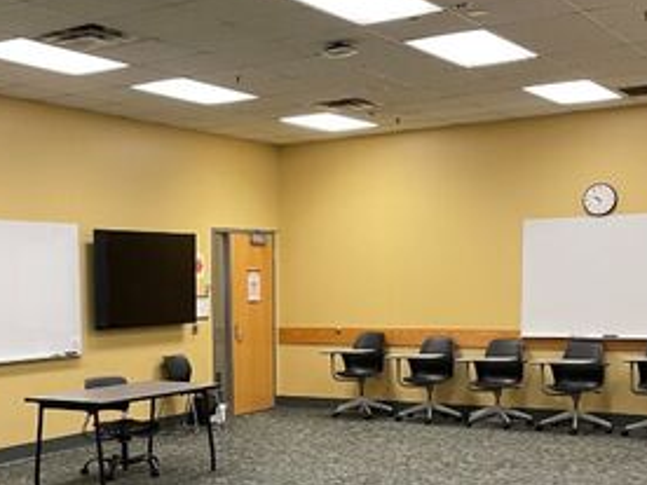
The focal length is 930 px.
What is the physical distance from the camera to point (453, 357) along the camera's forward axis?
405 inches

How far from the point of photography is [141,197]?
9433mm

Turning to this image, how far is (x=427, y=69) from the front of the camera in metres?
7.73

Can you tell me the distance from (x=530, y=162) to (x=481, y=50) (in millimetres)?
3235

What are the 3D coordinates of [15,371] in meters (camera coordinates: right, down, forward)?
(-2.69, 1.12, 7.79)

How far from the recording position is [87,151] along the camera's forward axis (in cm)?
880

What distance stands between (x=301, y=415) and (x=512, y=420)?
233 centimetres

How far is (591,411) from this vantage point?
980 cm

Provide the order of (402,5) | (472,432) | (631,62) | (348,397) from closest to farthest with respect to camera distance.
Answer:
(402,5), (631,62), (472,432), (348,397)

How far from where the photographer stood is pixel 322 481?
6973 millimetres

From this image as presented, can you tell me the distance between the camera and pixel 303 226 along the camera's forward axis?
11519 millimetres

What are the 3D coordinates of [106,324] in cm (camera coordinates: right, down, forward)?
(-210, 79, 877)

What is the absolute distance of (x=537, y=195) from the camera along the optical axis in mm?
10236

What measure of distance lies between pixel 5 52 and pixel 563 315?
6.27m

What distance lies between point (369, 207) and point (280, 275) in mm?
1452

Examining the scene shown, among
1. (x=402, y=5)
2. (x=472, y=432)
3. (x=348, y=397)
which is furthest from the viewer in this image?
(x=348, y=397)

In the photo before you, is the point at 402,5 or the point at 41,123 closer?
the point at 402,5

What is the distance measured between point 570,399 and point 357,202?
3237mm

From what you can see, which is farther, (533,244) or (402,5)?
(533,244)

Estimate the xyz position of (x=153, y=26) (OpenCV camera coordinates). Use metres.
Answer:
(-1.11, -1.40, 6.06)

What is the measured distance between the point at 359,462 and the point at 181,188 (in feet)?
12.4

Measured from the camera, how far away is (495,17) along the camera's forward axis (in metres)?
6.37

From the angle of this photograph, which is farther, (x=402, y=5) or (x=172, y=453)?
(x=172, y=453)
